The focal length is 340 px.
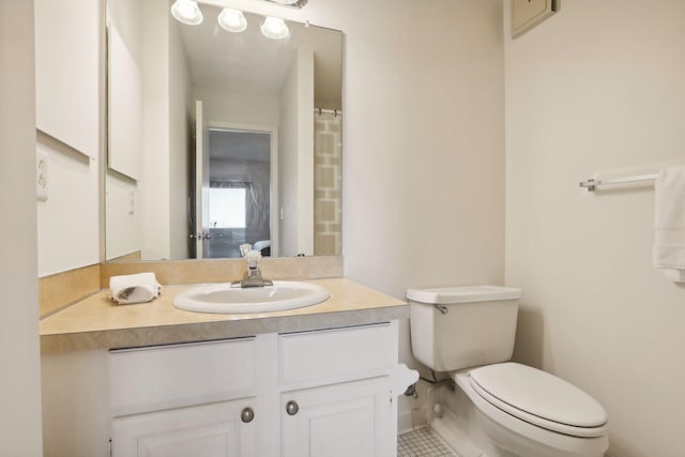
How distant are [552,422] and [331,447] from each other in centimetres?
70

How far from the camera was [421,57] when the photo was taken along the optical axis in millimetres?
1685

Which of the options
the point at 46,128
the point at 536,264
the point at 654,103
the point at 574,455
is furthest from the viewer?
the point at 536,264

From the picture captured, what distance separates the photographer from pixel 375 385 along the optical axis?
38.8 inches

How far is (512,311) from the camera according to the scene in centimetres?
159

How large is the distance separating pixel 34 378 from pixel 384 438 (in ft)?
2.90

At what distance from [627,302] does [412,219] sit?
2.96 feet

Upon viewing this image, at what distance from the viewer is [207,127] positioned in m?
1.36

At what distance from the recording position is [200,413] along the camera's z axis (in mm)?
812

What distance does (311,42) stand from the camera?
150 cm

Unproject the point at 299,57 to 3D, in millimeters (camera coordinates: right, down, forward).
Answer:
(-192, -758, 1488)

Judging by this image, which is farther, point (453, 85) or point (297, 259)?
point (453, 85)

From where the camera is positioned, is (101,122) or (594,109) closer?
(101,122)

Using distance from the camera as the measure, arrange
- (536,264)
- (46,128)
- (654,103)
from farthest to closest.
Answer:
(536,264), (654,103), (46,128)

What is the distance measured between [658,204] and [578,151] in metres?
0.43

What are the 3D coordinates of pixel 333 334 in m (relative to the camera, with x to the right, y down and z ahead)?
(-0.03, 0.29, 0.93)

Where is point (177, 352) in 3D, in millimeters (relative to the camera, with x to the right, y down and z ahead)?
(-390, 293, 792)

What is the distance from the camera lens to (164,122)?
128 cm

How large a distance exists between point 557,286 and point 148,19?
208 cm

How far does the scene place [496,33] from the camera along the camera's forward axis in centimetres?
185

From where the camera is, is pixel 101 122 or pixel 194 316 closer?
pixel 194 316

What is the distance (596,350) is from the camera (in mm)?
1423

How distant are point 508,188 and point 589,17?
2.65 feet
